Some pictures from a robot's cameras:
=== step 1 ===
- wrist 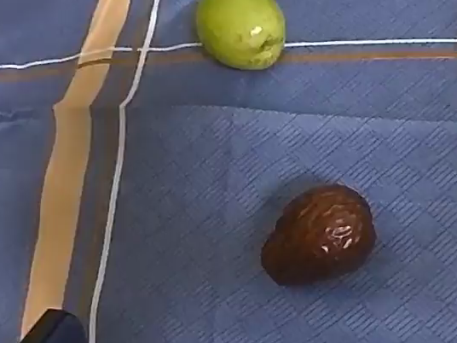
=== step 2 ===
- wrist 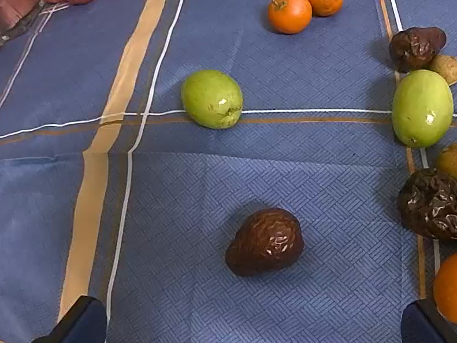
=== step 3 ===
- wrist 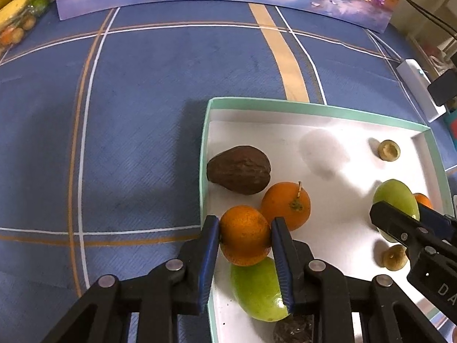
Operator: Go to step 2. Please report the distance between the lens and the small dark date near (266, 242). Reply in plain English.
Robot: The camera is 178 millimeters from the small dark date near (266, 242).
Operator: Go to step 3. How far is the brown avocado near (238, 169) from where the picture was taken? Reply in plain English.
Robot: Depth: 151 millimeters.
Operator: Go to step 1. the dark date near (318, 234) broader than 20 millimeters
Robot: yes
